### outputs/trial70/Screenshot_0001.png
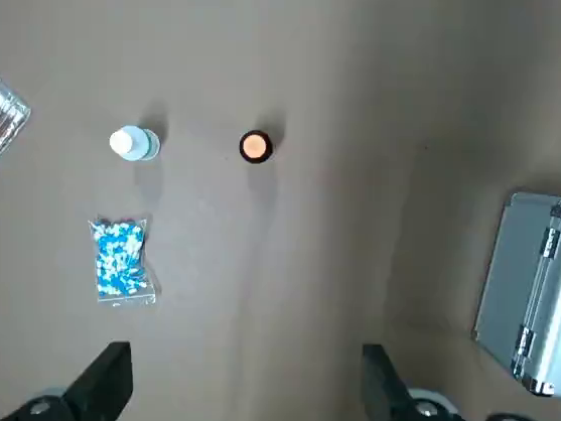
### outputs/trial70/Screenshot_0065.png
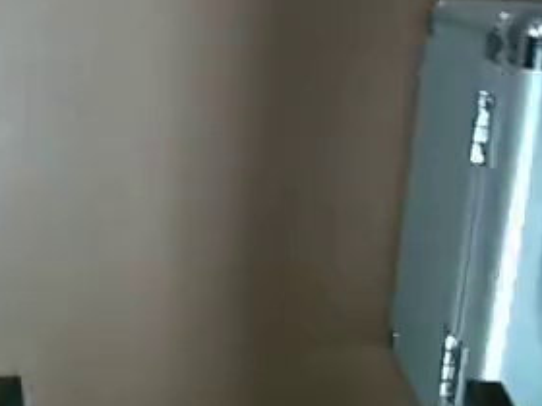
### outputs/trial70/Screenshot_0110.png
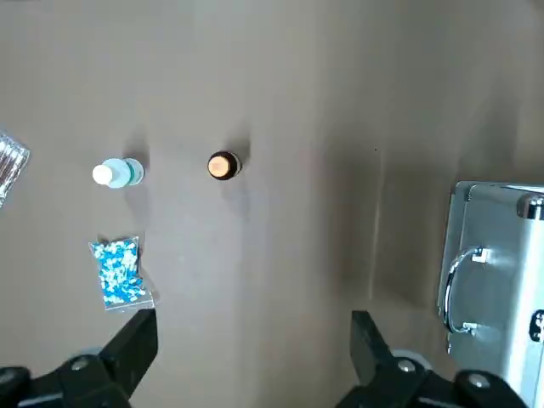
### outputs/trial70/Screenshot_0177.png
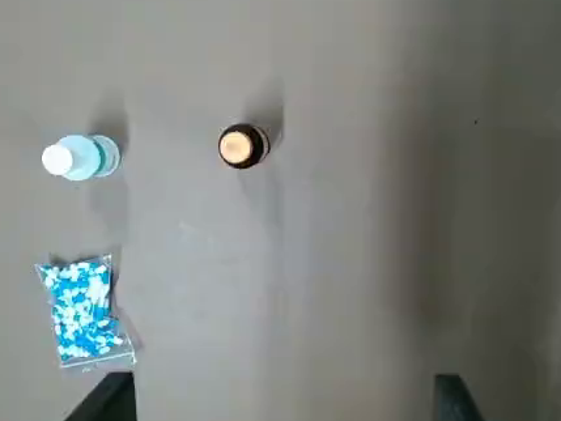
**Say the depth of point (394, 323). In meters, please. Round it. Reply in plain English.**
Measured from the camera, point (394, 323) is 0.59 m away.

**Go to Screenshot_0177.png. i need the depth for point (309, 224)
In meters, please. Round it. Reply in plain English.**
The distance between the lens and point (309, 224) is 0.58 m.

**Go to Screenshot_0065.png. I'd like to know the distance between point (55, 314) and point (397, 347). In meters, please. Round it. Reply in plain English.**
The distance of point (55, 314) from point (397, 347) is about 0.23 m.

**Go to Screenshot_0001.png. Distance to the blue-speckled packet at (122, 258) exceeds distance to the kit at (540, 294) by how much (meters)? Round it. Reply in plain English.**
The difference in camera distance, the blue-speckled packet at (122, 258) minus the kit at (540, 294), is 0.10 m.

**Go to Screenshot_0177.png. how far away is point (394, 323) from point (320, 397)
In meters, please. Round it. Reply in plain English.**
The Euclidean distance from point (320, 397) to point (394, 323) measures 0.13 m.

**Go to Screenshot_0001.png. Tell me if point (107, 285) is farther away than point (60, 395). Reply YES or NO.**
YES.

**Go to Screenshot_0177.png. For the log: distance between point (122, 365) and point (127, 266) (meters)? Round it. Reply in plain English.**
The distance separating point (122, 365) and point (127, 266) is roughly 0.12 m.

